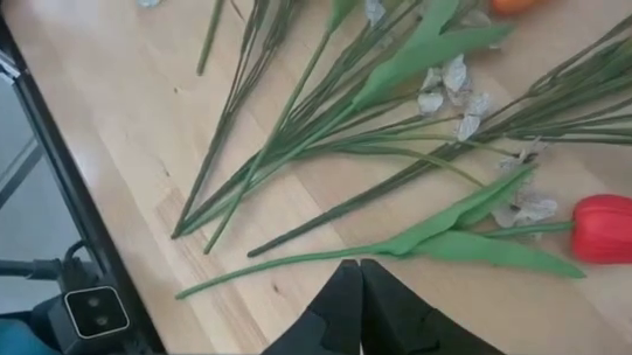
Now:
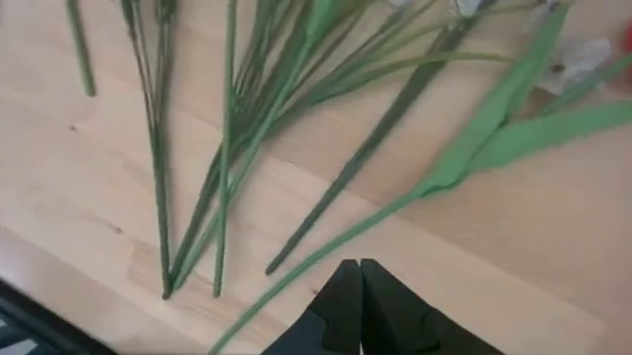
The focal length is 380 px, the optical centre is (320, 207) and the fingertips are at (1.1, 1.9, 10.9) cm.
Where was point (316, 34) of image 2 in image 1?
[359, 103]
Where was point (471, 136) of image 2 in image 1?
[429, 226]
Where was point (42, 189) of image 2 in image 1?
[135, 123]
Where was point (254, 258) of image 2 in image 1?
[244, 240]
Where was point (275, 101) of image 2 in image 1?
[311, 135]
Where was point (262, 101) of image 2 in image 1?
[304, 132]
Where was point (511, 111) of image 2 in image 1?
[462, 222]
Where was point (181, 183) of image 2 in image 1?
[223, 163]
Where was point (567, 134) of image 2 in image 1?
[502, 260]
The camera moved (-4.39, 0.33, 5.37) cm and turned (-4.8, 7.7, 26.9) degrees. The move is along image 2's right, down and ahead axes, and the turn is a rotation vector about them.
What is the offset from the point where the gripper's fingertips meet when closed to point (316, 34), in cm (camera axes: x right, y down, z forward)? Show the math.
Match in image 1: (359, 103)
Lens distortion: small
Corrected for the turn = (359, 103) rotated by (4.8, -7.7, -26.9) degrees = (250, 74)
Shift in x = 250 − 316 = -66 px
Pixels from centre = 250 − 320 = -70 px
Depth = (focal length × move right − pixels from centre × move ahead) ÷ shift = (380 × (-4.39) − (-70) × 5.37) ÷ (-66) = (-1668.2 − (-375.9)) ÷ (-66) = -1292.3 ÷ (-66) = 19.6 cm
Right of the camera = (x − centre x) × depth ÷ focal length = (316 − 320) × 19.6 ÷ 380 = -0.2 cm
Down from the camera = (y − centre y) × depth ÷ focal length = (34 − 207) × 19.6 ÷ 380 = -8.9 cm
Offset = (right, down, depth) − fingertips = (-0.2, -8.9, 19.6) − (1.1, 1.9, 10.9) = (-1.3, -10.8, 8.7) cm
Would closing now pinch that exact spot? no
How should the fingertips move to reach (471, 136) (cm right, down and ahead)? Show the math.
Match in image 1: (429, 226)
Lens distortion: small
Corrected for the turn = (429, 226) rotated by (4.8, -7.7, -26.9) degrees = (367, 157)
Shift in x = 367 − 471 = -104 px
Pixels from centre = 367 − 320 = 47 px
Depth = (focal length × move right − pixels from centre × move ahead) ÷ shift = (380 × (-4.39) − 47 × 5.37) ÷ (-104) = (-1668.2 − 252.39) ÷ (-104) = -1920.59 ÷ (-104) = 18.5 cm
Right of the camera = (x − centre x) × depth ÷ focal length = (471 − 320) × 18.5 ÷ 380 = 7.4 cm
Down from the camera = (y − centre y) × depth ÷ focal length = (136 − 207) × 18.5 ÷ 380 = -3.5 cm
Offset = (right, down, depth) − fingertips = (7.4, -3.5, 18.5) − (1.1, 1.9, 10.9) = (6.3, -5.4, 7.6) cm
Would closing now pinch that exact spot? no
